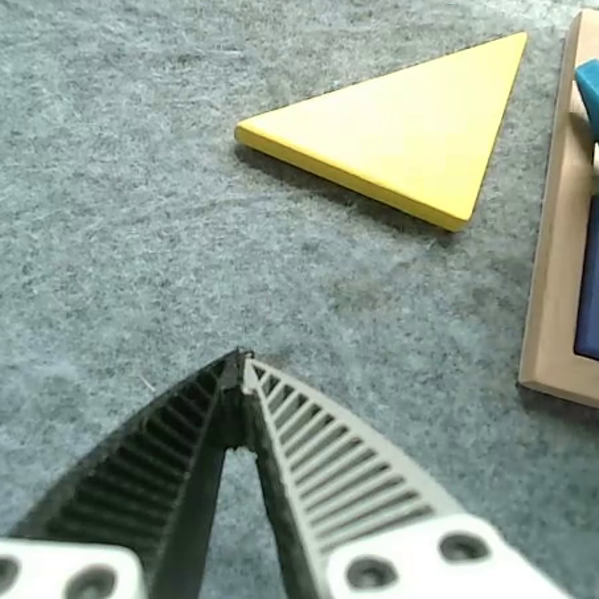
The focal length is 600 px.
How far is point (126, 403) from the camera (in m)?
0.147
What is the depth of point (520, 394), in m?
0.159
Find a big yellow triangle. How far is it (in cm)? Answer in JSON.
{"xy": [403, 136], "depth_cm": 16.5}
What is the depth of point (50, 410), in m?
0.144
